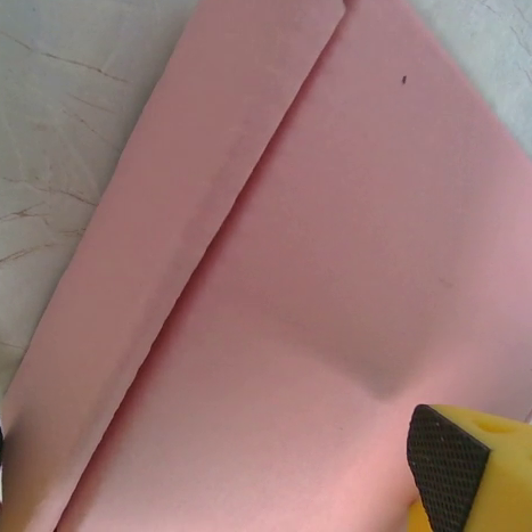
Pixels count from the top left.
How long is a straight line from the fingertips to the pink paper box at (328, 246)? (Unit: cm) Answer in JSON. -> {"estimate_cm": 4.6}
